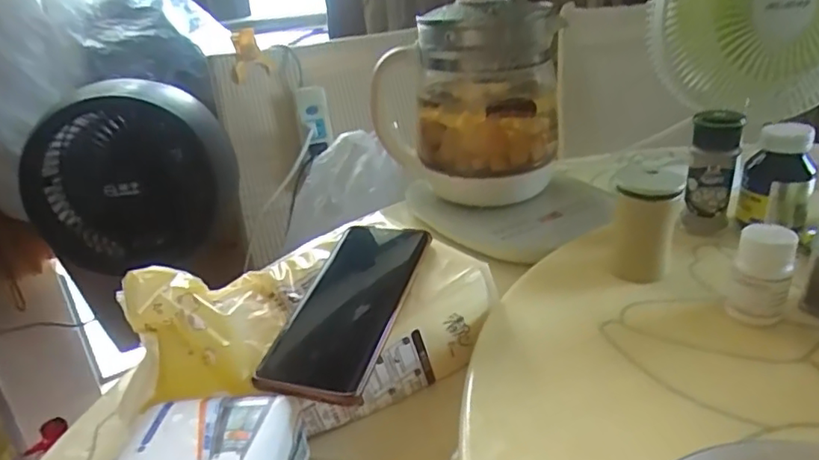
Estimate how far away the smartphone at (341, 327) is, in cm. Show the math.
Edge pixels: (377, 227), (304, 398)
True size across the view ≈ 13.3 cm
Size in pixels = sqrt((377 - 304)^2 + (398 - 227)^2) = 186 px
Focal length ≈ 590 px
Distance = focal length * true size / size in pixels = 590 * 13.3 / 186 = 42.2 cm
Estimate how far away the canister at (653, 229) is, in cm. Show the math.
Edge pixels: (650, 163), (644, 283)
True size across the view ≈ 9.8 cm
Size in pixels = sqrt((650 - 644)^2 + (283 - 163)^2) = 120 px
Distance = focal length * true size / size in pixels = 590 * 9.8 / 120 = 48.2 cm
